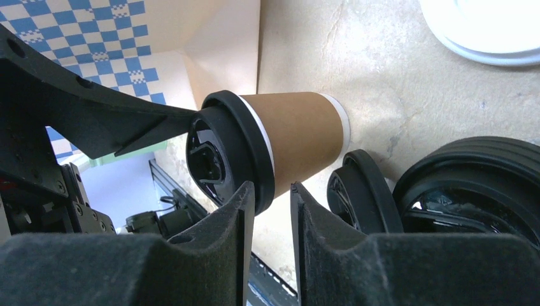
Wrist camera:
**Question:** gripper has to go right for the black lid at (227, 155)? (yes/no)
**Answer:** no

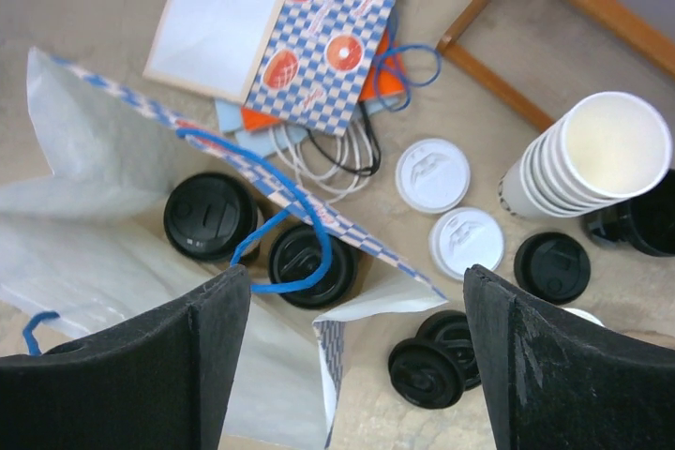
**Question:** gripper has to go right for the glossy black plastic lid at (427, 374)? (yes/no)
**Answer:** yes

